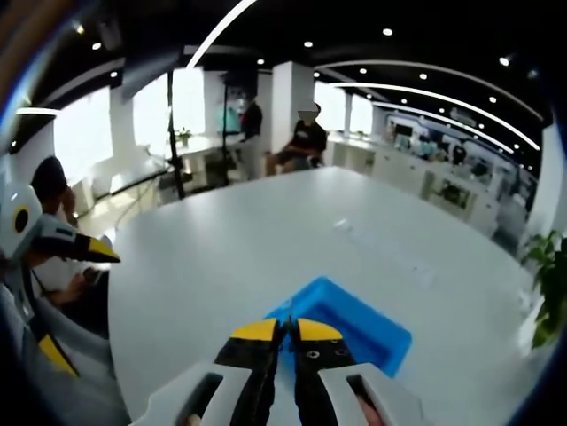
- the surface at (x=351, y=81) depth value (cm): 338.9
- the surface at (x=360, y=218) depth value (cm): 54.8
- the surface at (x=151, y=358) depth value (cm): 17.4
- the surface at (x=420, y=327) depth value (cm): 23.5
- the surface at (x=190, y=166) depth value (cm): 251.5
- the surface at (x=330, y=181) depth value (cm): 82.9
- the surface at (x=427, y=330) camera distance (cm): 22.5
